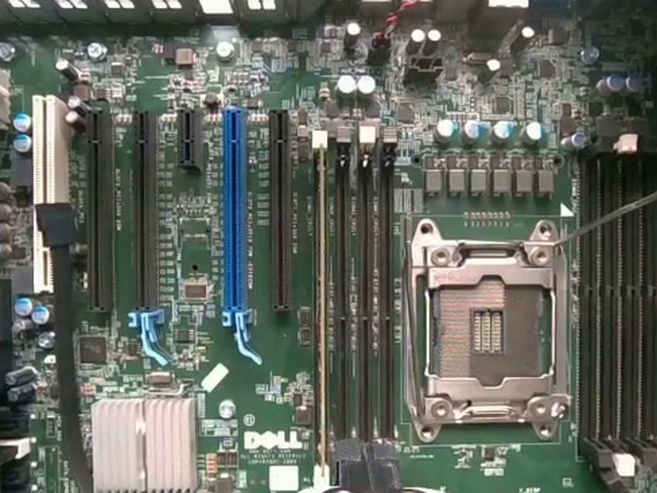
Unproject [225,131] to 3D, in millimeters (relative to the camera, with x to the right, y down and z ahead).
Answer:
(-46, -51, 239)

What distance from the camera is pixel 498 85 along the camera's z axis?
0.254 m

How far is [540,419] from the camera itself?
24.0cm

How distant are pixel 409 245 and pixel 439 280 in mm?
23

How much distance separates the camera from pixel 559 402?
24.2 cm

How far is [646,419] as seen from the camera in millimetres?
242

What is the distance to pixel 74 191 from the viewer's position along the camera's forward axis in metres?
0.248

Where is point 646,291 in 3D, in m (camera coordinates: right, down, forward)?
(0.152, 0.021, 0.248)

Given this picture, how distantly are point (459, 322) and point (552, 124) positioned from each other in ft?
0.341

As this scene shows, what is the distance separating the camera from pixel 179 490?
0.236 m

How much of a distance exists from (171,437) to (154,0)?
0.190 meters

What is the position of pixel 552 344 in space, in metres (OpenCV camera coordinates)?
(0.105, 0.046, 0.243)

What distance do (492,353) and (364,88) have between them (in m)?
0.136

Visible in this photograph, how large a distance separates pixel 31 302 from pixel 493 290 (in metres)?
0.211

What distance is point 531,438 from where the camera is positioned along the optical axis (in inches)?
9.64

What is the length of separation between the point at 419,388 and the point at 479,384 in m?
0.028

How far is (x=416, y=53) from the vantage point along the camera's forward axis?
0.252 meters

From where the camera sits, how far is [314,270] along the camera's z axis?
24.6 cm
